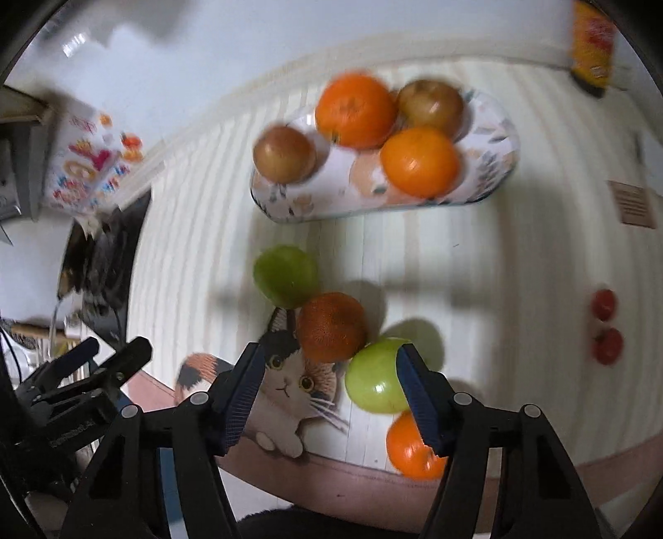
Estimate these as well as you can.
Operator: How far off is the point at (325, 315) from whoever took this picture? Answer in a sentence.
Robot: It's roughly 18.0 cm from the lens.
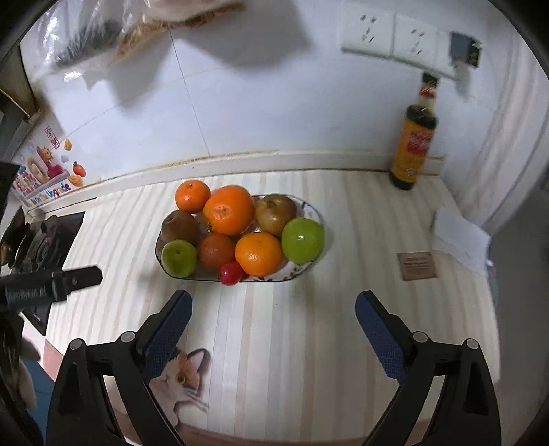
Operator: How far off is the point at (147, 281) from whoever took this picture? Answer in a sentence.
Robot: It's roughly 31.7 cm from the lens.
